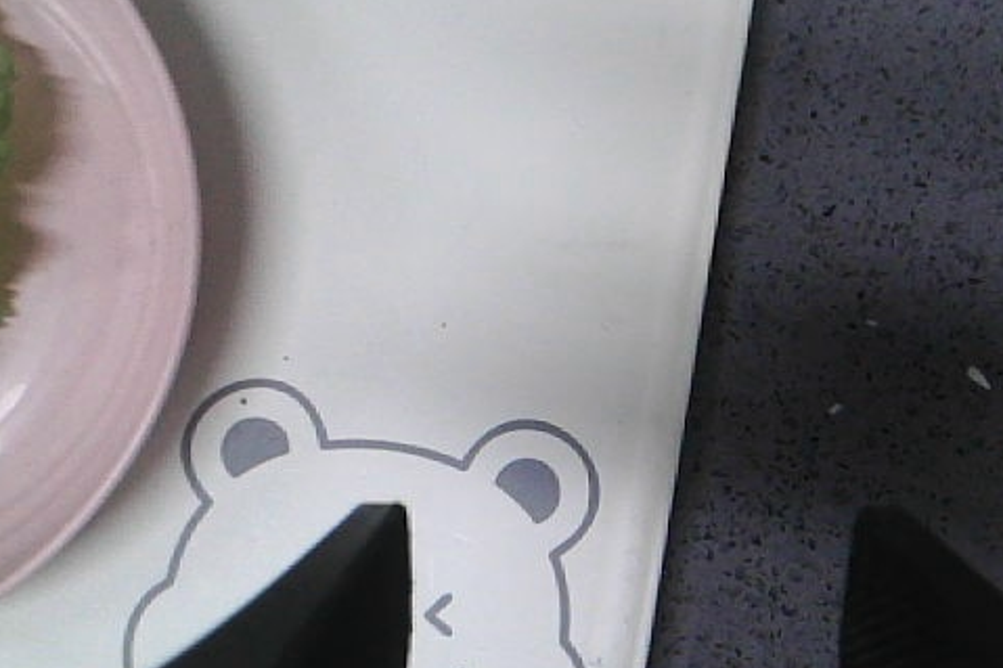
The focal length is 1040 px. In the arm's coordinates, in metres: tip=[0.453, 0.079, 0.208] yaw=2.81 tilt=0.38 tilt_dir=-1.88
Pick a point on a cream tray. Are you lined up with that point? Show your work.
Cream tray: at (491, 168)
Where the gripper would land: (627, 443)
Error right in the picture ~ -0.037 m
Error up in the picture ~ 0.071 m
Picture right, in the arm's axes = (cos(yaw), sin(yaw)) = (cos(2.81), sin(2.81)) = (-0.946, 0.326)
Picture up, in the arm's axes = (-sin(yaw), cos(yaw)) = (-0.326, -0.946)
Move = error right * picture right + error up * picture up = -0.037 * (-0.946, 0.326) + 0.071 * (-0.326, -0.946) = (0.012, -0.079) m
Goal = tip + move = (0.453, 0.079) + (0.012, -0.079) = (0.465, 0.000) m
Length of the move = sqrt(0.012**2 + (-0.079)**2) = 0.080 m
Lined up (within 0.02 m)? 0.080 >= 0.02, so no
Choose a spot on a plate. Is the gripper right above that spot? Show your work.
Plate: at (91, 273)
Where the gripper would land: (627, 443)
Error right in the picture ~ -0.134 m
Error up in the picture ~ 0.041 m
Picture right, in the arm's axes = (cos(yaw), sin(yaw)) = (cos(2.81), sin(2.81)) = (-0.946, 0.326)
Picture up, in the arm's axes = (-sin(yaw), cos(yaw)) = (-0.326, -0.946)
Move = error right * picture right + error up * picture up = -0.134 * (-0.946, 0.326) + 0.041 * (-0.326, -0.946) = (0.113, -0.082) m
Goal = tip + move = (0.453, 0.079) + (0.113, -0.082) = (0.566, -0.003) m
Length of the move = sqrt(0.113**2 + (-0.082)**2) = 0.140 m
Lined up (within 0.02 m)? 0.140 >= 0.02, so no
